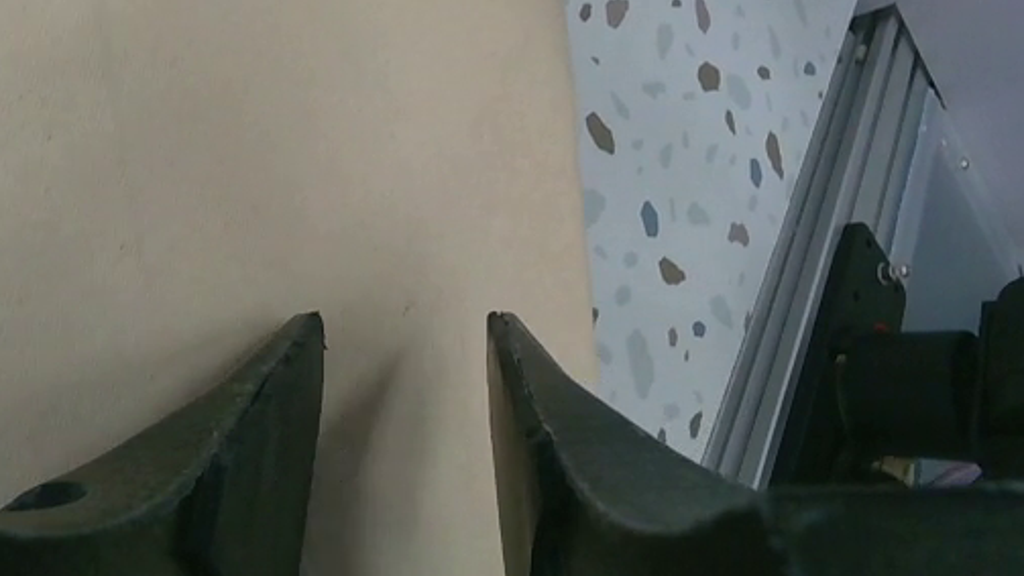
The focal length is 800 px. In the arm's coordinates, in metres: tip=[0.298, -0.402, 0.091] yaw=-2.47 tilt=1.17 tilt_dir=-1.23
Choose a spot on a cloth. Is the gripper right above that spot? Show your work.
Cloth: pixel (151, 5)
Spot straight below the gripper: (360, 327)
Offset right in the picture ≈ -0.047 m
Offset up in the picture ≈ 0.055 m
Picture right, in the arm's axes = (cos(yaw), sin(yaw)) = (cos(-2.47), sin(-2.47)) = (-0.783, -0.622)
Picture up, in the arm's axes = (-sin(yaw), cos(yaw)) = (0.622, -0.783)
Move = offset right × picture right + offset up × picture up = -0.047 × (-0.783, -0.622) + 0.055 × (0.622, -0.783) = (0.071, -0.014) m
Target = tip + move = (0.298, -0.402) + (0.071, -0.014) = (0.369, -0.416) m
Length of the move = √(0.071² + (-0.014)²) = 0.072 m
Lined up (within 0.02 m)? 0.072 ≥ 0.02, so no
